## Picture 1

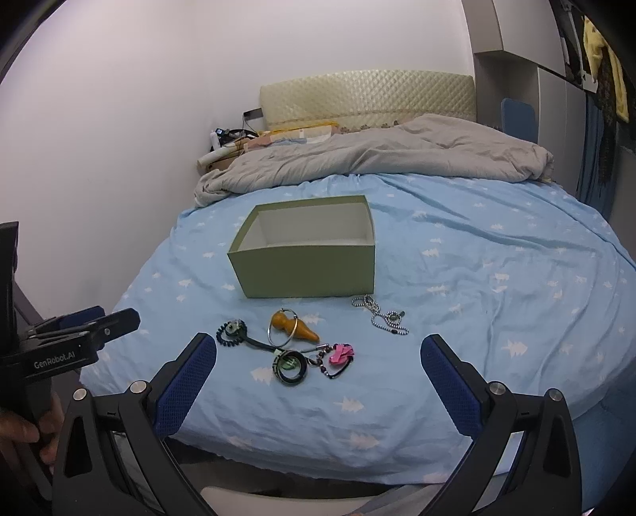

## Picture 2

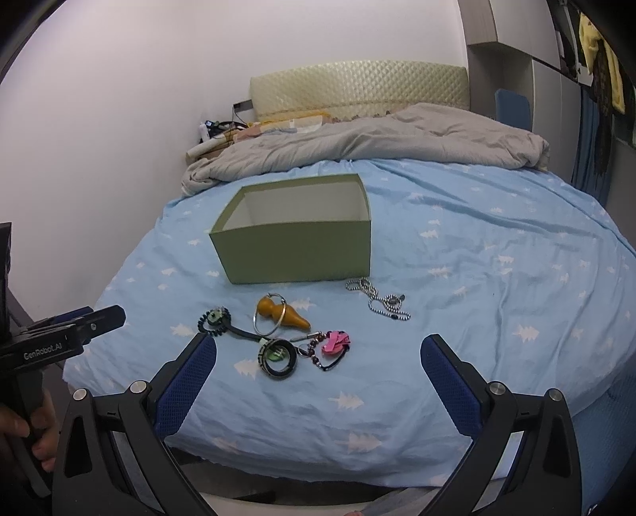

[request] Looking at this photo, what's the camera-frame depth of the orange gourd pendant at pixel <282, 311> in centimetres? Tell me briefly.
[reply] Estimated at 31.5 centimetres.
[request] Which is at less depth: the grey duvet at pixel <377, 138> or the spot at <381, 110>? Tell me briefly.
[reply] Pretty sure it's the grey duvet at pixel <377, 138>.
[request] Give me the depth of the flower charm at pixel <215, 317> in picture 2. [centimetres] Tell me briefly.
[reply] Looks like 34.5 centimetres.
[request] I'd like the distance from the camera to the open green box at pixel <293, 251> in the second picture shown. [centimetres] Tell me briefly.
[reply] I'd estimate 35.8 centimetres.
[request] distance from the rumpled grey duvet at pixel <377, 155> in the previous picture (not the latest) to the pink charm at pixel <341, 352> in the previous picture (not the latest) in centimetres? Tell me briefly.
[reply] It's about 74.0 centimetres.
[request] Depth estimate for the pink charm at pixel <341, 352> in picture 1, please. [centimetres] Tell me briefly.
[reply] It's roughly 31.7 centimetres from the lens.
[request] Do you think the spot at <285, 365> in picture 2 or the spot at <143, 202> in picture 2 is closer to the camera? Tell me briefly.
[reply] The spot at <285, 365> in picture 2 is in front.
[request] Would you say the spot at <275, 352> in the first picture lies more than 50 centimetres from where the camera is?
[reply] No
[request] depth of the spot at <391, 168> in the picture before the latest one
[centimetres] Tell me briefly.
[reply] Roughly 81.1 centimetres.
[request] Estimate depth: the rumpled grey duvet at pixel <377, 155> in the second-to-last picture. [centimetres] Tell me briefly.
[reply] Around 80.8 centimetres.
